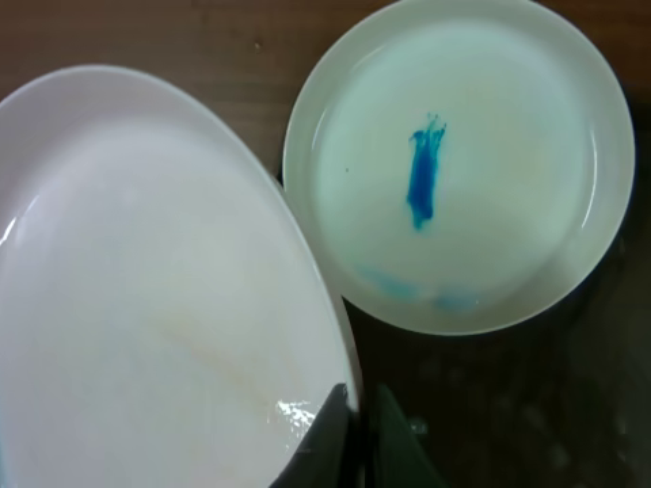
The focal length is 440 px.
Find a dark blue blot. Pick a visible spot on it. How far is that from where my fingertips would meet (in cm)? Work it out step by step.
Where the fingertips would meet: pixel (359, 403), depth ≈ 9.5 cm
Dark blue blot: pixel (426, 137), depth ≈ 26.5 cm
Ahead = object depth − fingertip depth = 26.5 − 9.5 = 17.0 cm
Right of the fingertips ≈ 4.0 cm
Down from the fingertips ≈ -9.8 cm
Total distance = √(ahead² + right² + down²) = √(17.0² + 4.0² + (-9.8)²) = 20.0 cm
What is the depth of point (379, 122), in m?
0.265
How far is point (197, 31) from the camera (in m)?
0.295
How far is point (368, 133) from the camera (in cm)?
26.5
